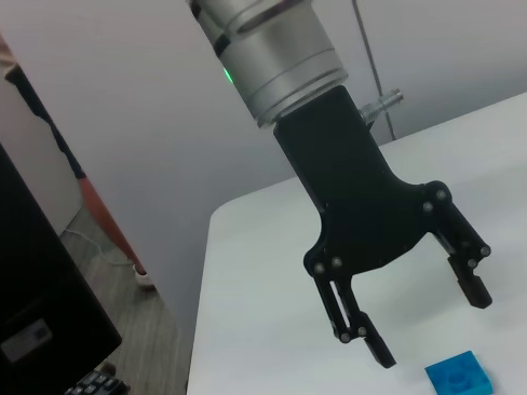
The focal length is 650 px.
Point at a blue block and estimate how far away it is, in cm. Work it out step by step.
Location: (458, 383)
Endpoints: (435, 390), (483, 371)
Size in pixels = √((483 - 435)² + (390 - 371)²) = 52 px
Real size ≈ 3.1 cm
Distance from the camera = focal length · real size / size in pixels = 650 · 3.1 / 52 = 38.8 cm
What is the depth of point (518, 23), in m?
0.702
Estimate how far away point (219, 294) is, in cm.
59.0
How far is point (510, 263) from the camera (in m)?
0.479
